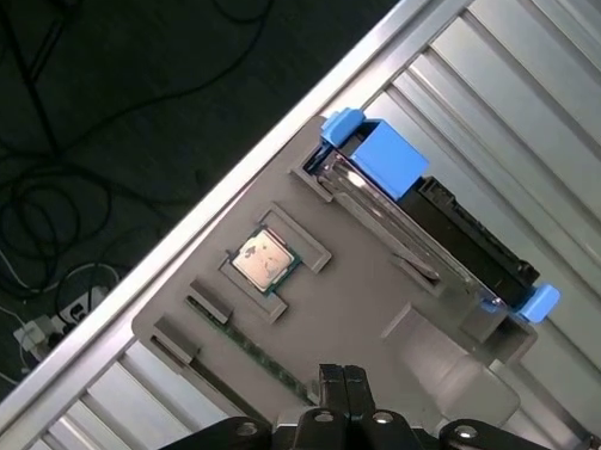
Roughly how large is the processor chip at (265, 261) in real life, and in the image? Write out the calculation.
True size ≈ 3.5 cm
Opposite edges: (246, 242), (282, 278)
Size in pixels = √((282 - 246)² + (278 - 242)²) = 51 px
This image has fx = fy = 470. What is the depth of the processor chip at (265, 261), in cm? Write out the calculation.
Depth = focal length × true size / size in pixels = 470 × 3.5 / 51 = 32.3 cm
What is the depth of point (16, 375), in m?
1.148
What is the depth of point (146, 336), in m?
0.317
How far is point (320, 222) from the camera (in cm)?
33.8
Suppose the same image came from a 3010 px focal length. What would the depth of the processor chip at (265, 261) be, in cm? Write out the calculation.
Depth = focal length × true size / size in pixels = 3010 × 3.5 / 51 = 206.6 cm
